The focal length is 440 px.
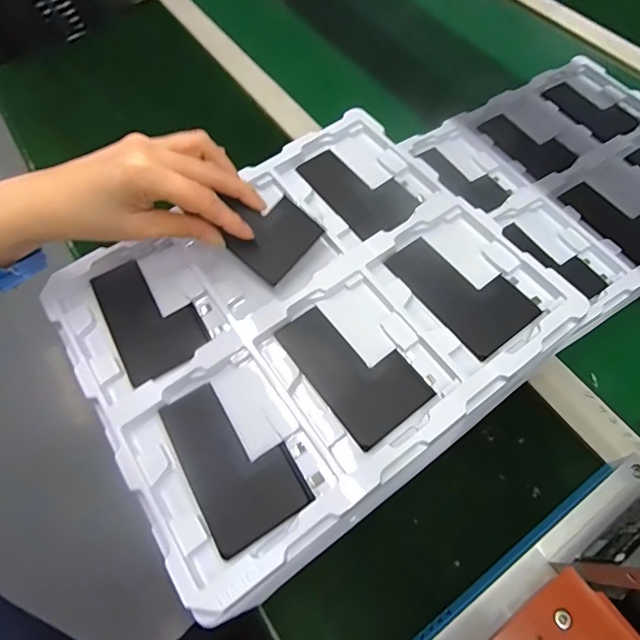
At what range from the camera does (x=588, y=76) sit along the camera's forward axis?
524mm

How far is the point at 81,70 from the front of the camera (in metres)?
0.762

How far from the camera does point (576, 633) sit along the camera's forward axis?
22.4 cm

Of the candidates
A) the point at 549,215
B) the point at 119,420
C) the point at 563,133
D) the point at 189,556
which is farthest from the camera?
the point at 563,133

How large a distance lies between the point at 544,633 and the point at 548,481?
0.497ft

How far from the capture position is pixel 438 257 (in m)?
0.341

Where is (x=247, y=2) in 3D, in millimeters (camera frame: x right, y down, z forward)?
(-184, -828, 1178)

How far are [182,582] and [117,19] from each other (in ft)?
2.933

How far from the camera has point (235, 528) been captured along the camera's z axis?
274mm

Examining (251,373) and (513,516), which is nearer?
(251,373)

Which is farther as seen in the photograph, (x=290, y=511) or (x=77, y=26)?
(x=77, y=26)

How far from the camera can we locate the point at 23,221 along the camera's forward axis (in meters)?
0.292

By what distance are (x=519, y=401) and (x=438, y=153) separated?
289 mm

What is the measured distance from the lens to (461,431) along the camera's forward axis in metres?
0.388

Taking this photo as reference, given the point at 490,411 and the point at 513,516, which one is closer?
the point at 513,516

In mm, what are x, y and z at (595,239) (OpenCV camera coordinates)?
(274, -80, 417)

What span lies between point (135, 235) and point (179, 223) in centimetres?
2.9

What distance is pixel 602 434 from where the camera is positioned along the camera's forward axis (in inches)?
14.16

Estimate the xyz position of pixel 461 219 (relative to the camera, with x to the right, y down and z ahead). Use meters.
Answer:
(0.116, -0.082, 0.352)

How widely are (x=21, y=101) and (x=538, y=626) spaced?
979mm

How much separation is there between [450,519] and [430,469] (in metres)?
0.043

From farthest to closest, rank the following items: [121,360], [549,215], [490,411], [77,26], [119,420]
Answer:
[77,26]
[549,215]
[490,411]
[121,360]
[119,420]

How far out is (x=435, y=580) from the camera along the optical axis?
0.343m
